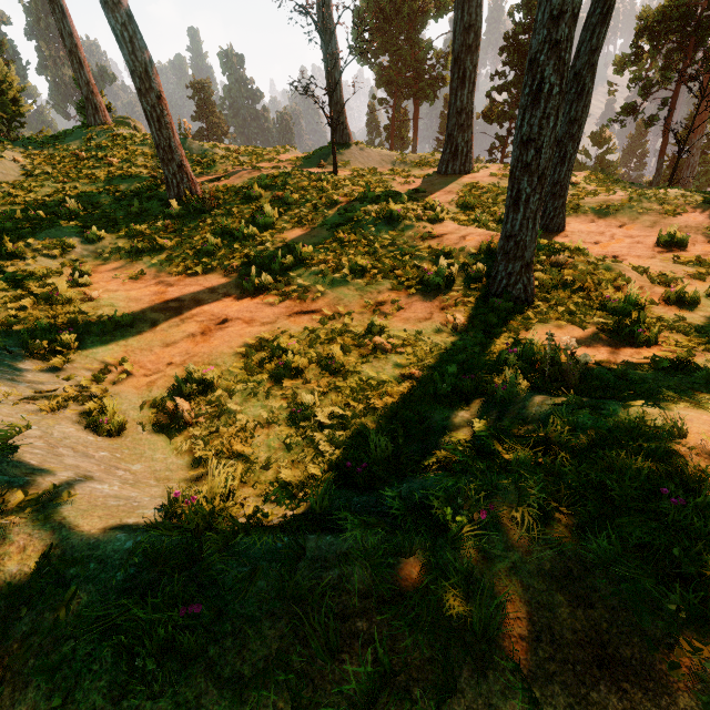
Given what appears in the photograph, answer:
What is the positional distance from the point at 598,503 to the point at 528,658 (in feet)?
3.90

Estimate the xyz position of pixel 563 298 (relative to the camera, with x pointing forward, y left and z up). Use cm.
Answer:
(671, -393, 106)

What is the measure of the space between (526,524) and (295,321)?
5462 mm

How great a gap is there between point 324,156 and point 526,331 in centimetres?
1518

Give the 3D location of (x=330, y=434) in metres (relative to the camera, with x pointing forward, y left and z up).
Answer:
(4.17, 0.29, -0.93)

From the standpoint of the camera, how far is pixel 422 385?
16.3 feet

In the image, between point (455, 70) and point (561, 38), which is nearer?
point (561, 38)

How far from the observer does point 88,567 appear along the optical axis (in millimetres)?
1981

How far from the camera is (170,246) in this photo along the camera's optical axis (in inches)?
384

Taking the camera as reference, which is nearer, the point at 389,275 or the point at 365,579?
the point at 365,579

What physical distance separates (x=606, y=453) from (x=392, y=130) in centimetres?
6064

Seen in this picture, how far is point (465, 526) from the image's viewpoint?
211 cm

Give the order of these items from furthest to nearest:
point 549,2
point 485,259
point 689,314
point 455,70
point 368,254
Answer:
point 455,70
point 368,254
point 485,259
point 689,314
point 549,2

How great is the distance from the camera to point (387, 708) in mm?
1431

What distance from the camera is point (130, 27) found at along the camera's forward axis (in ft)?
31.2

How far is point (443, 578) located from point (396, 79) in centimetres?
5968

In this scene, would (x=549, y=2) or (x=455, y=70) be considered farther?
(x=455, y=70)

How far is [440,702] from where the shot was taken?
148 centimetres

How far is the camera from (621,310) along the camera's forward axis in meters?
6.14

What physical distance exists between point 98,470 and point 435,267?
23.3ft

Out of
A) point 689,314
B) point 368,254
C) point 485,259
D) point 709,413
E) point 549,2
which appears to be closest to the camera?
point 709,413

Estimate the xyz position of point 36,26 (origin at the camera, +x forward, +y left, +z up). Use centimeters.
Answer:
(7319, 6575, 6781)

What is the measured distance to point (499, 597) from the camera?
1.78 metres
